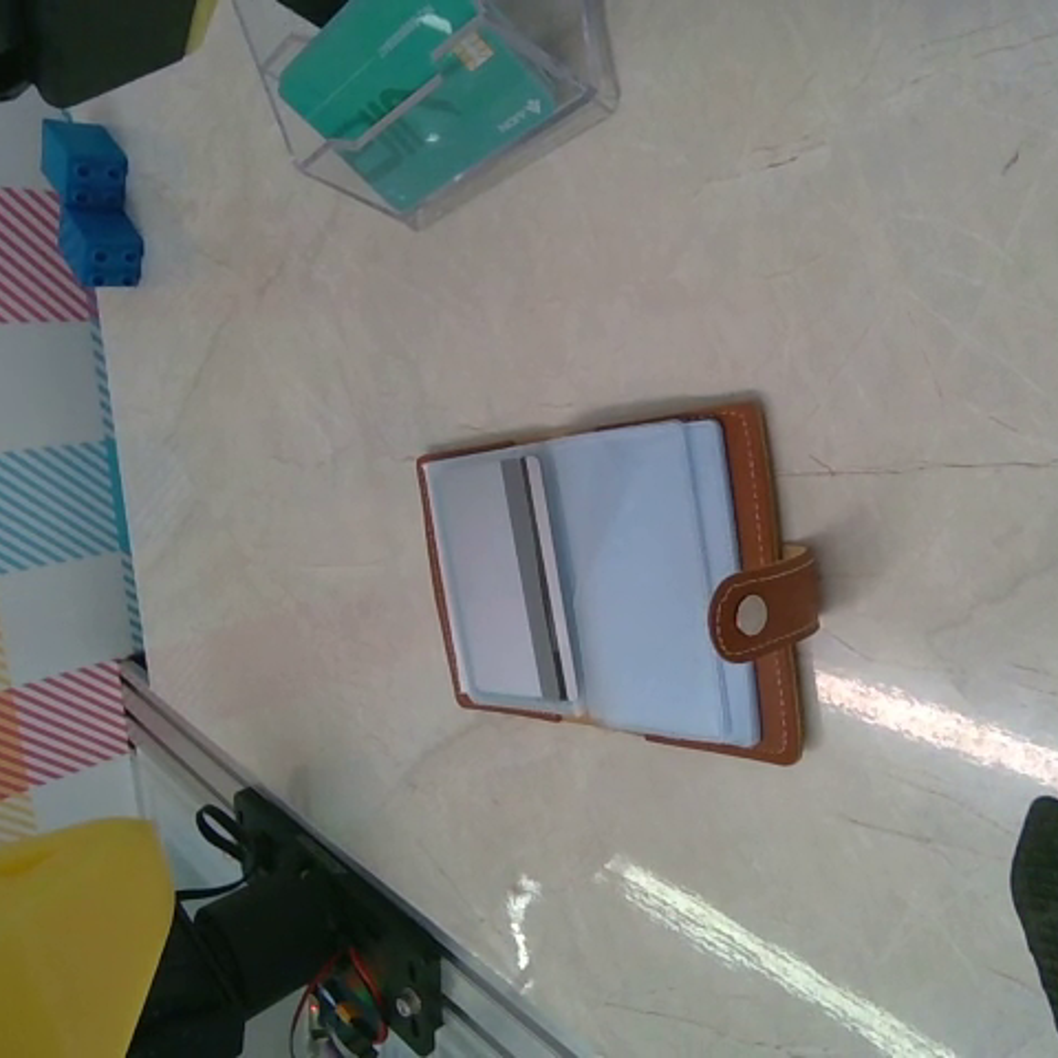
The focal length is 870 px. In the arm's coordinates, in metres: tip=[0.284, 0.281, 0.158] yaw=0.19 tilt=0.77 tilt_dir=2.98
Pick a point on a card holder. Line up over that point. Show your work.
Card holder: pixel (613, 587)
Spot straight below the gripper: (1028, 578)
Gap right in the image ≈ -0.118 m
Gap up in the image ≈ -0.022 m
Image right, in the arm's axes = (cos(yaw), sin(yaw)) = (cos(0.19), sin(0.19)) = (0.982, 0.189)
Image up, in the arm's axes = (-sin(yaw), cos(yaw)) = (-0.189, 0.982)
Move = gap right × image right + gap up × image up = -0.118 × (0.982, 0.189) + (-0.022) × (-0.189, 0.982) = (-0.112, -0.044) m
New position = tip + move = (0.284, 0.281) + (-0.112, -0.044) = (0.172, 0.237) m
Distance to move = √((-0.112)² + (-0.044)²) = 0.120 m
Lined up before the move (within 0.02 m)? 0.120 ≥ 0.02, so no
